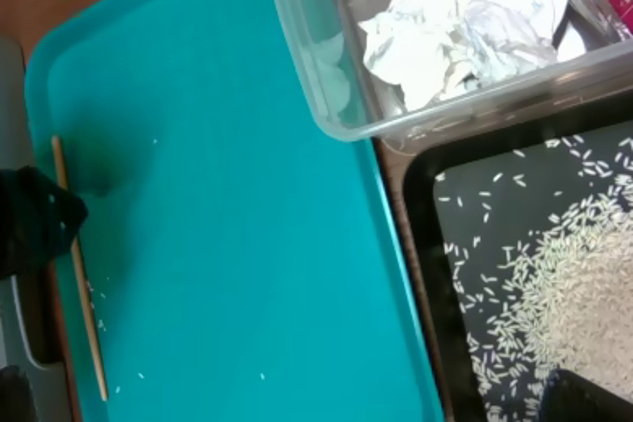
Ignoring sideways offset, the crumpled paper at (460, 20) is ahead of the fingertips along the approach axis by 23.4 centimeters.
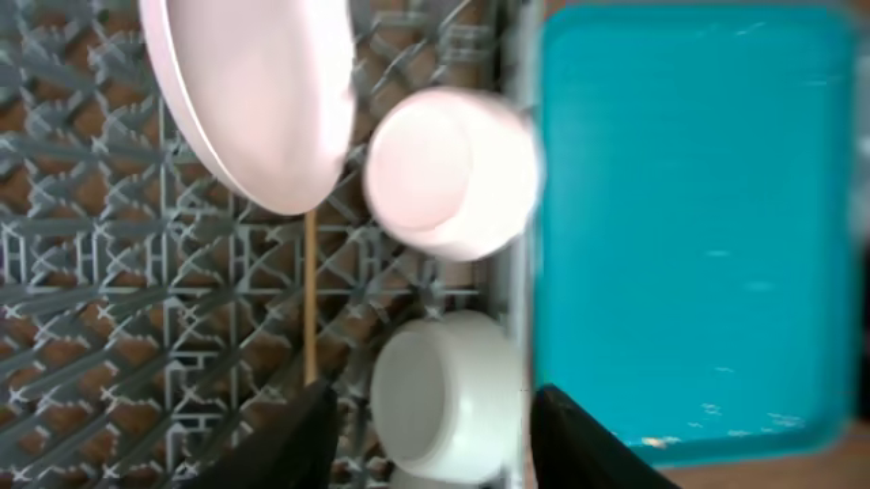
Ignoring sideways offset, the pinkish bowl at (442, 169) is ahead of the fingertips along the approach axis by 18.5 centimeters.
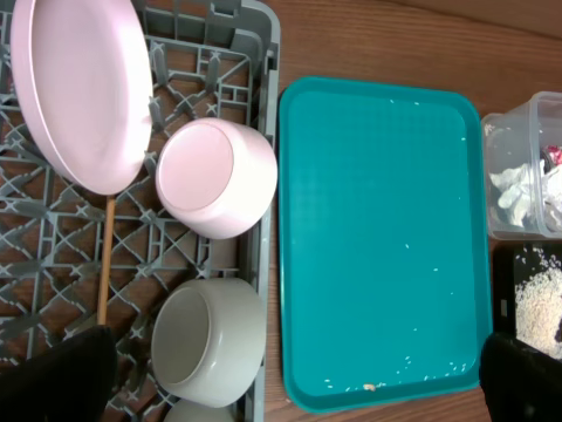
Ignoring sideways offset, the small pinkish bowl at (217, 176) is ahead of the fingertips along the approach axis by 24.1 centimeters.
